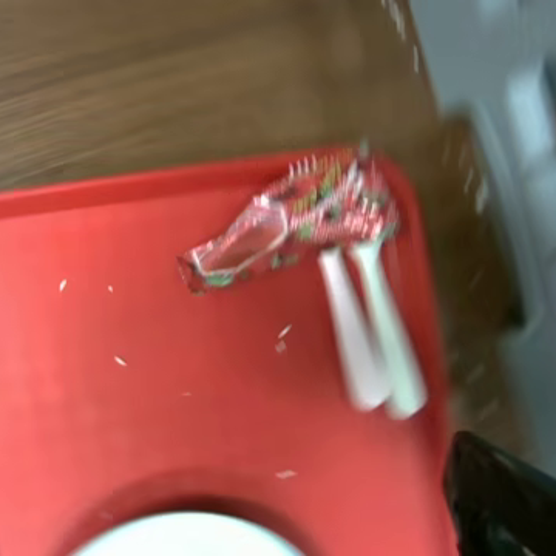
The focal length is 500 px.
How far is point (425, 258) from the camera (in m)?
0.325
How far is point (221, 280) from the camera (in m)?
0.306
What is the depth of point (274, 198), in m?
0.302
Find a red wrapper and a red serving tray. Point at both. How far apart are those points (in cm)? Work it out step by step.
Red wrapper: pixel (323, 209), depth ~ 30.1 cm
Red serving tray: pixel (113, 442), depth ~ 30.0 cm
Difference across the image ~ 18.8 cm
Depth difference = 30.1 - 30.0 = 0.1 cm
Distance = sqrt(difference across the image**2 + depth difference**2) = sqrt(18.8**2 + 0.1**2) = 18.8 cm
